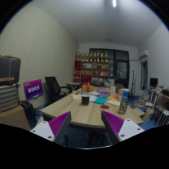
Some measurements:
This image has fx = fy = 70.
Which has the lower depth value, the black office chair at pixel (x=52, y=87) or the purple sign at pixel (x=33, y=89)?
purple sign
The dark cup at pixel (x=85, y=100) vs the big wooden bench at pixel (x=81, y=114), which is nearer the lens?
big wooden bench
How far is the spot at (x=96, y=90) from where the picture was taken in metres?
1.42
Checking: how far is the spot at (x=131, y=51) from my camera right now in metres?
3.18
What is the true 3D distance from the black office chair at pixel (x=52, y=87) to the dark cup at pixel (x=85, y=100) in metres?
1.40
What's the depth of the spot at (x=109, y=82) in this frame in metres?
3.35
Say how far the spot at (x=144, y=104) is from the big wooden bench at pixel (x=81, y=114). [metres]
2.34
